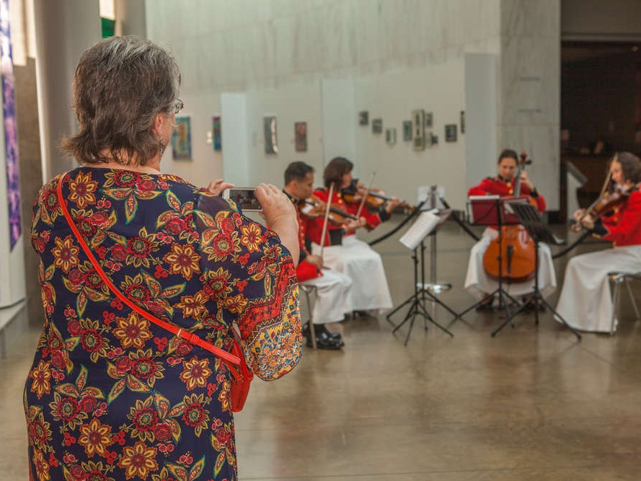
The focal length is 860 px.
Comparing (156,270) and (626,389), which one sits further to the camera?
(626,389)

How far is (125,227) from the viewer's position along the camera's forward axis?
1631mm

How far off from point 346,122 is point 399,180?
1394mm

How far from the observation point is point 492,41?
12.8 metres

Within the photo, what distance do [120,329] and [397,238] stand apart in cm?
1179

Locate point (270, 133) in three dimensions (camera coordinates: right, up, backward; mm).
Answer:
(-902, 1909, -15363)

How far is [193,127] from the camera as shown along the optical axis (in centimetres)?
1800

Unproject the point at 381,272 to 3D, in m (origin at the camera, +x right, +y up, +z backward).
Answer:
(0.50, -0.26, -7.05)

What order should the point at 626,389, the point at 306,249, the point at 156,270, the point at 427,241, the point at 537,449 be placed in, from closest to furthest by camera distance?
the point at 156,270 → the point at 537,449 → the point at 626,389 → the point at 306,249 → the point at 427,241

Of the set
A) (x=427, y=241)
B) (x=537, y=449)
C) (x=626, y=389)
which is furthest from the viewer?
(x=427, y=241)

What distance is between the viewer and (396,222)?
1481 cm

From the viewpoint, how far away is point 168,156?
18123 millimetres

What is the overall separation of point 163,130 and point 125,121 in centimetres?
9

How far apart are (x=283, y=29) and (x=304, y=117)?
8.90 ft

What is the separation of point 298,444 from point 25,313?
351cm

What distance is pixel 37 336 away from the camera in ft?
21.5

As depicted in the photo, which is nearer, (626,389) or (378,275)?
(626,389)

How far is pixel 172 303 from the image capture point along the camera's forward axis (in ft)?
5.46

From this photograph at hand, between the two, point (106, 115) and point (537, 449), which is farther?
point (537, 449)

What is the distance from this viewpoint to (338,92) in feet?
47.9

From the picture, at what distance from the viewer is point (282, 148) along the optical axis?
597 inches

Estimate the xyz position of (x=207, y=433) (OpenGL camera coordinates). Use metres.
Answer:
(-0.23, -0.39, -1.74)

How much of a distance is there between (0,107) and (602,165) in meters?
11.0
